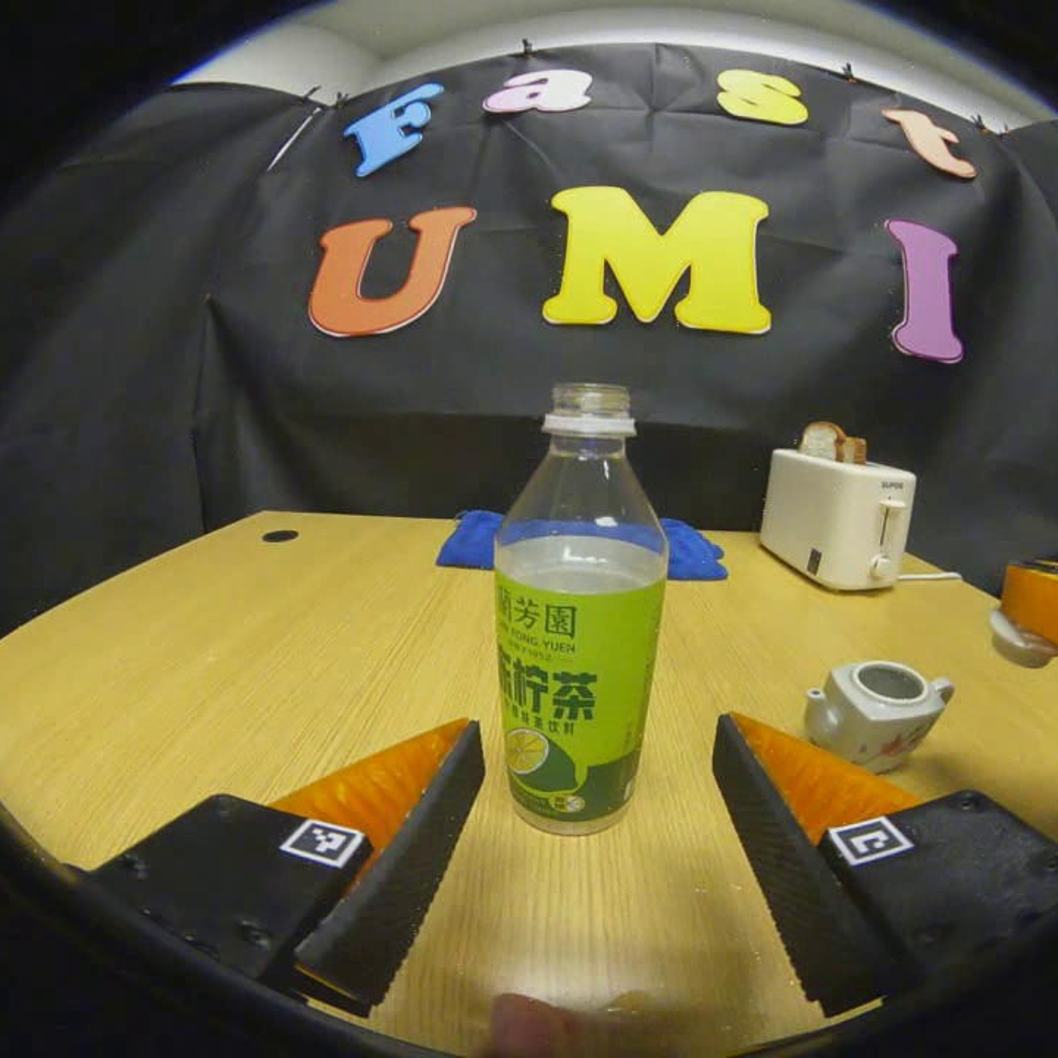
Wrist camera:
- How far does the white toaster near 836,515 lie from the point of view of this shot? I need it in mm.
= 442
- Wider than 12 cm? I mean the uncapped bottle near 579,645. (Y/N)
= N
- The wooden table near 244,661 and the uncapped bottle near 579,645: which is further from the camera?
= wooden table
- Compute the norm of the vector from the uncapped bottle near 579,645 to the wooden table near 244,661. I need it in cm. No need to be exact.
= 28
